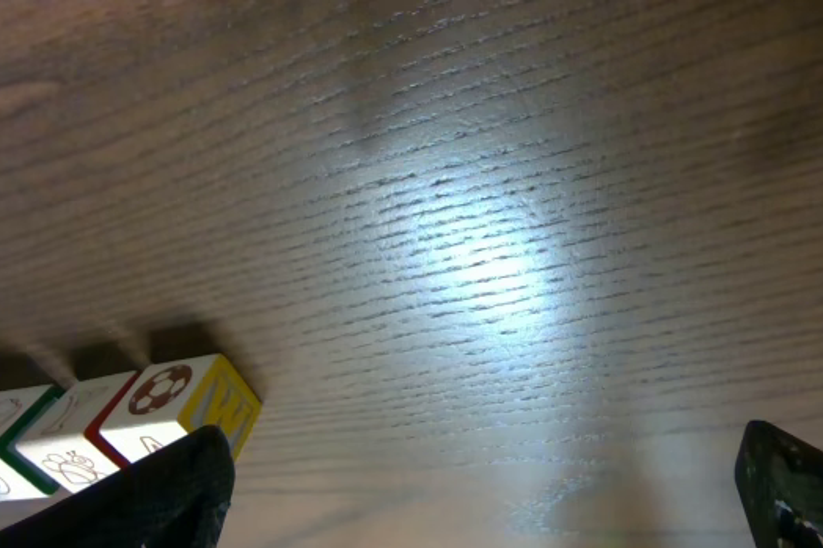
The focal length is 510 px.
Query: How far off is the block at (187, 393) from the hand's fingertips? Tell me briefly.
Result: 11.3 cm away.
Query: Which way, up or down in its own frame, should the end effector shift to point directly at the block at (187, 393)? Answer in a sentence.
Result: You'd move down.
